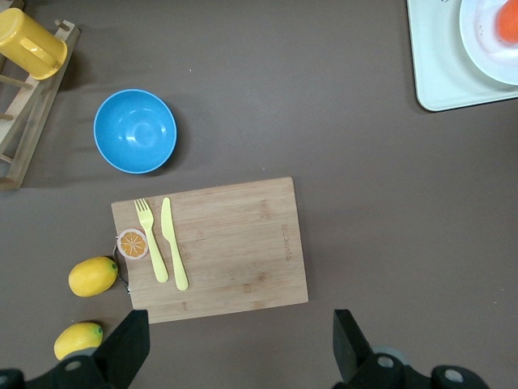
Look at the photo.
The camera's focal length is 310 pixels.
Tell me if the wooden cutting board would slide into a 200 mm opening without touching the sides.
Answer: No
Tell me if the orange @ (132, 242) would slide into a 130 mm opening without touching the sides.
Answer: Yes
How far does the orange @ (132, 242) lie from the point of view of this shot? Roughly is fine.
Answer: 568 mm
